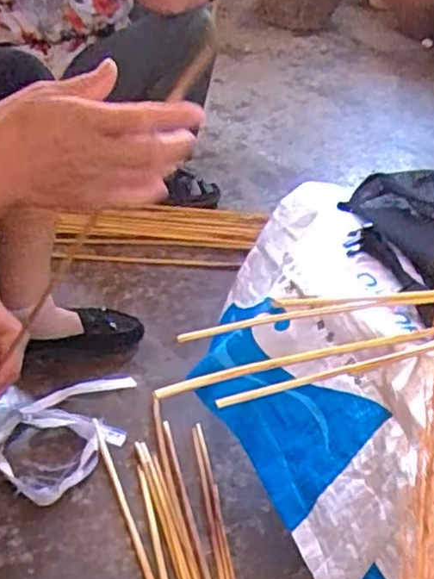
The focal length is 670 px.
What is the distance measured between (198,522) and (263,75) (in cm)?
159.7

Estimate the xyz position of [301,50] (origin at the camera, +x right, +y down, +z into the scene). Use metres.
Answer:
(0.281, -0.770, 2.198)

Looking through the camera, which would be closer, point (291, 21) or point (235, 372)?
point (235, 372)

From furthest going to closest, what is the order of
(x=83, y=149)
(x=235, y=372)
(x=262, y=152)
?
(x=262, y=152), (x=235, y=372), (x=83, y=149)

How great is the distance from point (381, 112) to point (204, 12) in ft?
2.348

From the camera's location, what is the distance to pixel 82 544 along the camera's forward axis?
853 millimetres

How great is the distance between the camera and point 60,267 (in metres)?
1.343

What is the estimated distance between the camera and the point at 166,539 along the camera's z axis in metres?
0.853

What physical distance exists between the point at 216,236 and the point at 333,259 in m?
0.586

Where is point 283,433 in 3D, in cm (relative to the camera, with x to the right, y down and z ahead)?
(8.0, 17.1, 77.4)

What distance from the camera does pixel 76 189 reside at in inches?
20.13

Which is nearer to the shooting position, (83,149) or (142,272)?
(83,149)

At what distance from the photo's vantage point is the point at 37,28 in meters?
1.341

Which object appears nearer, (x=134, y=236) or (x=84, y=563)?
(x=84, y=563)

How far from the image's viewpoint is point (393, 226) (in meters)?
0.818

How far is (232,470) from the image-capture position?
3.054 feet

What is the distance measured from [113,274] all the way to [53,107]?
2.852 ft

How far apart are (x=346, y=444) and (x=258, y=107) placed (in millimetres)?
1383

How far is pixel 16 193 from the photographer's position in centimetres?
49.0

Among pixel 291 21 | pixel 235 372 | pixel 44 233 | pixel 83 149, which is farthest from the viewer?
pixel 291 21

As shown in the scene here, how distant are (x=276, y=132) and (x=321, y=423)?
1.186 m

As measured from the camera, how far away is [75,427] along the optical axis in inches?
39.00

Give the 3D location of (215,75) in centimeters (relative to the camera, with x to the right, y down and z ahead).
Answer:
(0.3, -64.4, 207.9)
